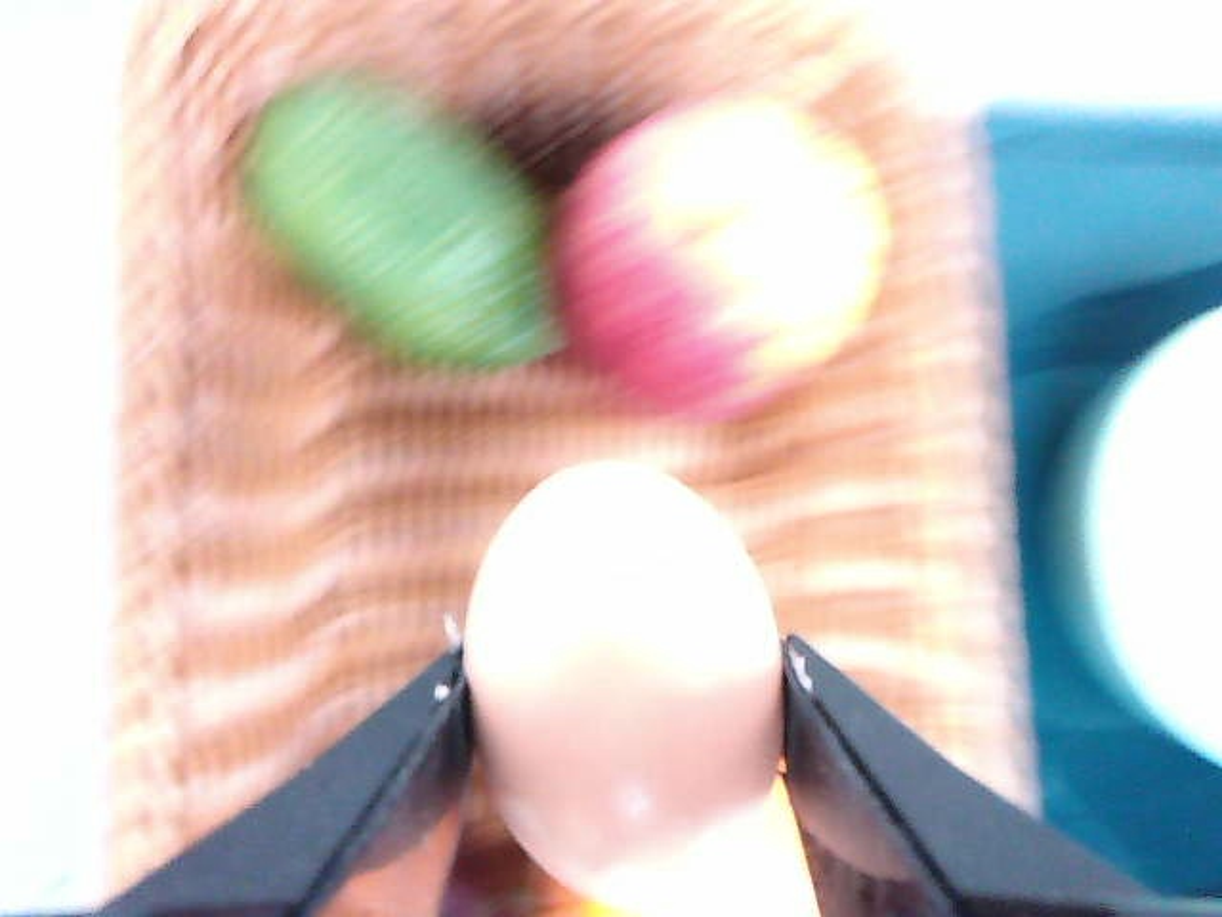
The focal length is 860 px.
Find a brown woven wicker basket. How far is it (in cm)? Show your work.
Location: (319, 491)
Edge pixels: (123, 442), (1007, 442)
Apparent size = 1007 − 123 = 884 px
Actual size ≈ 25.2 cm
Depth = focal length × actual size ÷ apparent size = 860 × 25.2 ÷ 884 = 24.5 cm
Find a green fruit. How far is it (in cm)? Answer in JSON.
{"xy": [396, 211], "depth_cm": 20.1}
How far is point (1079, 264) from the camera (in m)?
0.299
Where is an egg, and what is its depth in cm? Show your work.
Location: (621, 658)
Edge pixels: (474, 718), (780, 678)
Apparent size = √((780 − 474)² + (718 − 678)²) = 309 px
Actual size ≈ 3.8 cm
Depth = focal length × actual size ÷ apparent size = 860 × 3.8 ÷ 309 = 10.6 cm
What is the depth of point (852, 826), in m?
0.091
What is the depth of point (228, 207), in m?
0.218
